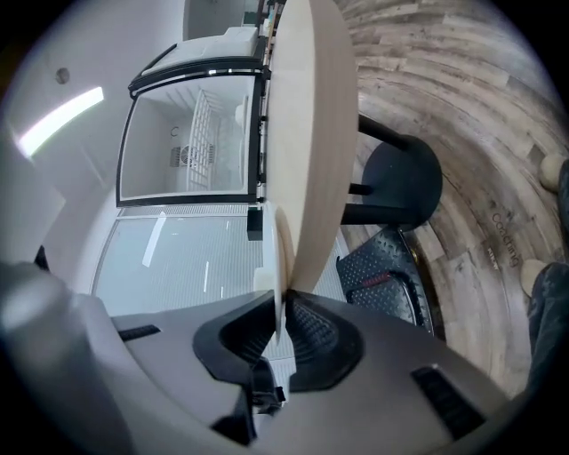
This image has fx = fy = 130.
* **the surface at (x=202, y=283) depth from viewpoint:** 32 inches.
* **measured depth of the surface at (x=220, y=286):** 33 inches.
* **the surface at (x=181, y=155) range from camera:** 17 inches.
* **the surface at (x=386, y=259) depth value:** 22 inches.
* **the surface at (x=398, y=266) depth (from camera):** 19 inches.
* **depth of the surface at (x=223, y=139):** 19 inches.
